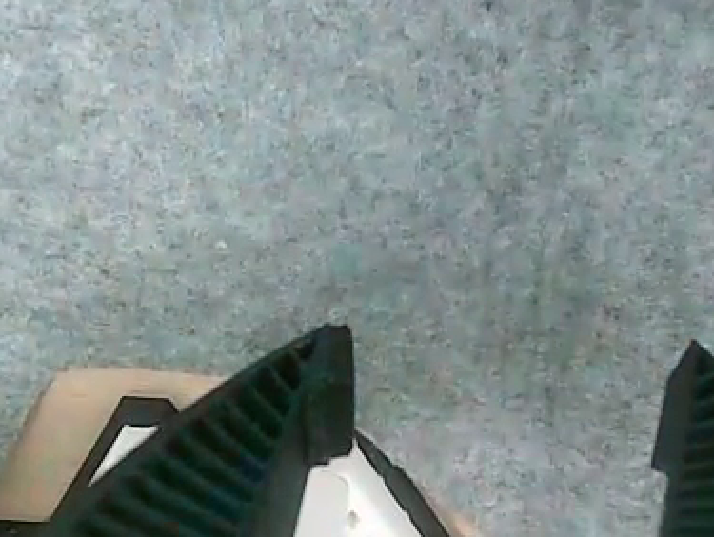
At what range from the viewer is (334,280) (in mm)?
223

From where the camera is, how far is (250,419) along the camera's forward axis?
0.111m

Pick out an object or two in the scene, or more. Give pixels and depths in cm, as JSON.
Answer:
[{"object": "wooden mount", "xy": [69, 433], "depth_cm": 26.3}]

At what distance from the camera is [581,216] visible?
0.674ft

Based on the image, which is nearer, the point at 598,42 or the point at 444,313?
the point at 598,42

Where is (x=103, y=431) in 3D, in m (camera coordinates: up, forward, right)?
(-0.047, 0.262, -0.074)

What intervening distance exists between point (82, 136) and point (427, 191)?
0.276 ft

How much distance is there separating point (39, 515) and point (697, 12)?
0.792 feet

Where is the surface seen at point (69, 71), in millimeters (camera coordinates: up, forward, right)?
(46, 202, -67)

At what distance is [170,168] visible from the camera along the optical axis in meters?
0.212

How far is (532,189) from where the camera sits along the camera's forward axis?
204mm

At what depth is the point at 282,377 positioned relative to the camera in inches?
4.77

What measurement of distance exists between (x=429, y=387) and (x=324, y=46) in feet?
0.322

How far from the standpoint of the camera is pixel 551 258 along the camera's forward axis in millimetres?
212

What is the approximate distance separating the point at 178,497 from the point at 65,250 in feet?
0.472

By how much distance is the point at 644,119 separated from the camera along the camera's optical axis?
0.191 meters

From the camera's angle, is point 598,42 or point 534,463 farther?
point 534,463
